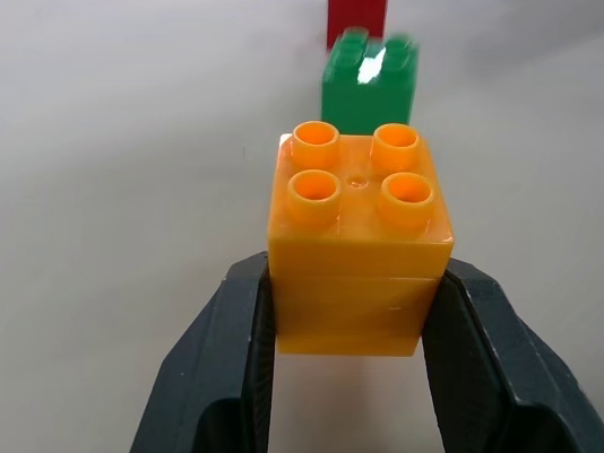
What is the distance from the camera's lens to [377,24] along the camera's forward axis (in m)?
0.24

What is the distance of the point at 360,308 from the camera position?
0.09m

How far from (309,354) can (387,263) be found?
0.099 feet

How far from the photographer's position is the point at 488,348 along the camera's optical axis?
6.5cm

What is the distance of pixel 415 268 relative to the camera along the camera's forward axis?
0.266 ft

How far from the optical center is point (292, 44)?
271mm

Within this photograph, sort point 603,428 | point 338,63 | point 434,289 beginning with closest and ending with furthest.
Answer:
point 603,428 → point 434,289 → point 338,63

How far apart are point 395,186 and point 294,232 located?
21 millimetres

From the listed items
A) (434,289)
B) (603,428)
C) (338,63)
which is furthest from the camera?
(338,63)

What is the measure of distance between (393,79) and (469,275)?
10.1cm

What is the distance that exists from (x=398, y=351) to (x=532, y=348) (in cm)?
3.6

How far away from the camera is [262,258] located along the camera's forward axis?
0.10 meters

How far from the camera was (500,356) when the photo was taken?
0.204ft

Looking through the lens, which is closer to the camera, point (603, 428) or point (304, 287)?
point (603, 428)

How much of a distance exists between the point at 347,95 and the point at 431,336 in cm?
10.7

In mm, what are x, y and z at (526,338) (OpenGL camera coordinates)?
(34, -17, -65)

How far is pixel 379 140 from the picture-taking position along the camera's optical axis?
92 mm

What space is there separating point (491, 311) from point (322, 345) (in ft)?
0.12

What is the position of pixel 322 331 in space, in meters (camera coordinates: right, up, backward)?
(0.004, -0.022, -0.093)

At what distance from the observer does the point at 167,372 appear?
6.4cm

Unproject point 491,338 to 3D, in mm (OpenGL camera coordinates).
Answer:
(28, -17, -65)

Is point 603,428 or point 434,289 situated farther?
point 434,289
